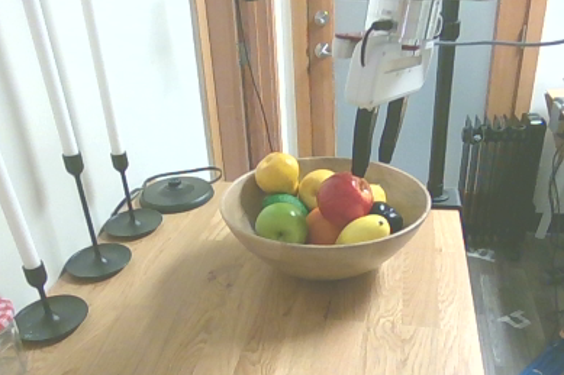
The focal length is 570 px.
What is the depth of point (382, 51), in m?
0.653
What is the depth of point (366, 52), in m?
0.651
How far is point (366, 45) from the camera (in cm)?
64.6
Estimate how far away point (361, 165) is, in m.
0.754
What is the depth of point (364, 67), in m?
0.659
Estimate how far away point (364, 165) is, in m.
0.751
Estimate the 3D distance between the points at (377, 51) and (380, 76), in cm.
3.2
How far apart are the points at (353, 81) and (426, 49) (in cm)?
17.5
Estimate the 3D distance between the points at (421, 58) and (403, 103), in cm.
6.3
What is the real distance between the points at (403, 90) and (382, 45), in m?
0.118
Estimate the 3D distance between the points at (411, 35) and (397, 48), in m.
0.021
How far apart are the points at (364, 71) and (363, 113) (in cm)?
6.8
